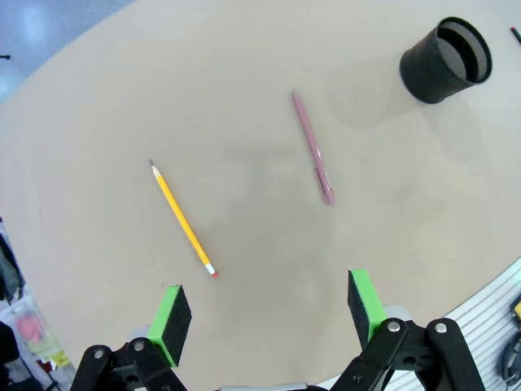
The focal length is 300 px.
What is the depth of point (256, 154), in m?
0.342
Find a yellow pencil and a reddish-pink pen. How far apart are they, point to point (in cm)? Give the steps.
Yellow pencil: pixel (161, 182), depth: about 33.9 cm
Reddish-pink pen: pixel (301, 112), depth: about 33.7 cm
Gap across the image: about 18.6 cm
Depth gap = 33.9 - 33.7 = 0.2 cm
Straight-line distance = sqrt(gap across the image^2 + depth gap^2) = sqrt(18.6^2 + 0.2^2) = 18.6 cm
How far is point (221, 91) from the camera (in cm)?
33.8
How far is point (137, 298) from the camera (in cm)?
35.4
